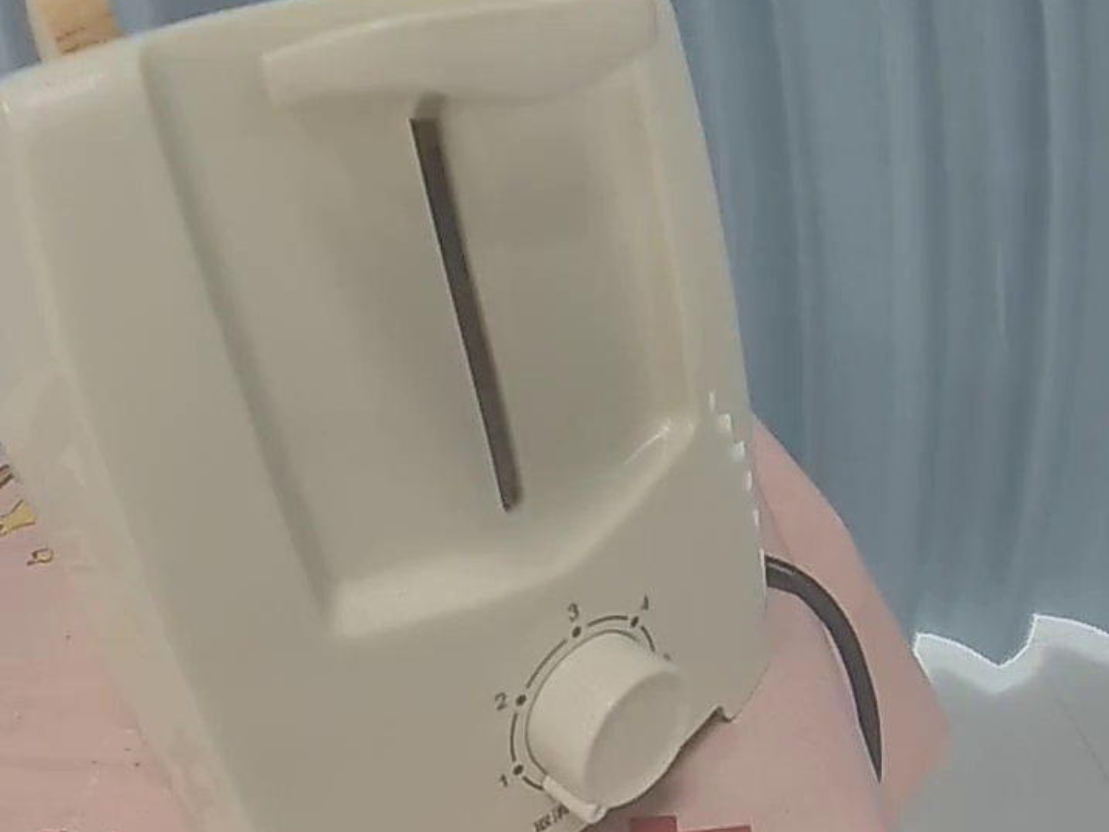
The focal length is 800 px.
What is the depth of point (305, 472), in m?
0.100
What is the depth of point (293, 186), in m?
0.090
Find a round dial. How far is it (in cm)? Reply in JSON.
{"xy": [596, 715], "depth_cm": 12.4}
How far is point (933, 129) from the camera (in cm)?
75.0
